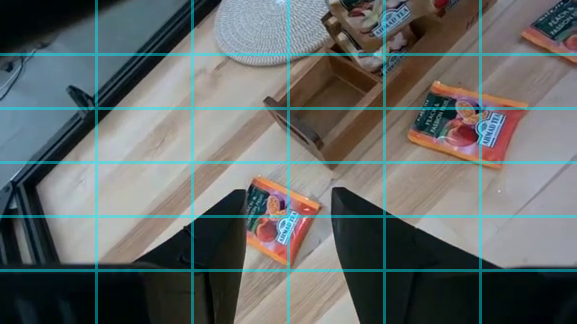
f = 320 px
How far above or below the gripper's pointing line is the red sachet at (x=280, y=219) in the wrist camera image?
down by 114 millimetres
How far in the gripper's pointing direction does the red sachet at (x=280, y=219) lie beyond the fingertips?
170 millimetres
